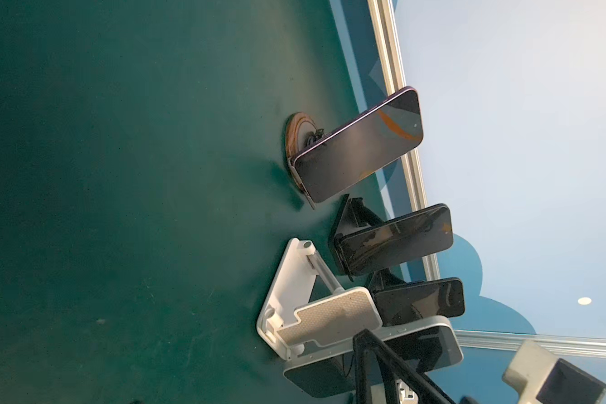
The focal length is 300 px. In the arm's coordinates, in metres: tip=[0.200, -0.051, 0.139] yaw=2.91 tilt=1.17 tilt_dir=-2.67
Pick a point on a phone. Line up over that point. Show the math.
Phone: pixel (385, 132)
Going straight down, the gripper lands at: (88, 354)
Error right in the image: about 0.211 m
Error up in the image: about 0.177 m
Image right, in the arm's axes = (cos(yaw), sin(yaw)) = (cos(2.91), sin(2.91)) = (-0.973, 0.230)
Image up, in the arm's axes = (-sin(yaw), cos(yaw)) = (-0.230, -0.973)
Move = error right * image right + error up * image up = 0.211 * (-0.973, 0.230) + 0.177 * (-0.230, -0.973) = (-0.246, -0.124) m
Goal = tip + move = (0.200, -0.051) + (-0.246, -0.124) = (-0.046, -0.175) m
Length of the move = sqrt((-0.246)^2 + (-0.124)^2) = 0.275 m
Lined up already (within 0.02 m)? 0.275 >= 0.02, so no
